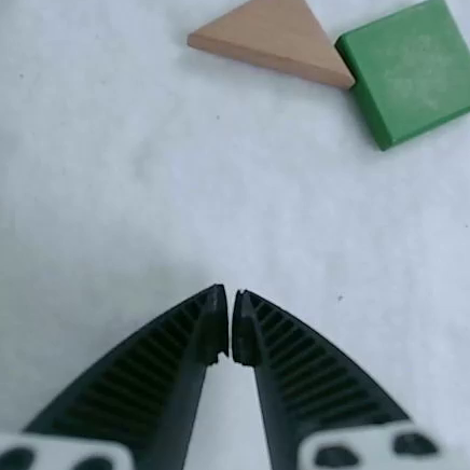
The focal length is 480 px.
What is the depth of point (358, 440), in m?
0.077
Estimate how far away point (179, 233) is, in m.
0.135
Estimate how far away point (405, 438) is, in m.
0.078
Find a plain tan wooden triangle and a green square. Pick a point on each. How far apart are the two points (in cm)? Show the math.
Plain tan wooden triangle: pixel (275, 32), depth ≈ 13.5 cm
Green square: pixel (409, 59), depth ≈ 14.0 cm
Difference in the image plane ≈ 3.9 cm
Depth difference = 14.0 - 13.5 = 0.5 cm
Straight-line distance = sqrt(difference in the image plane^2 + depth difference^2) = sqrt(3.9^2 + 0.5^2) = 3.9 cm
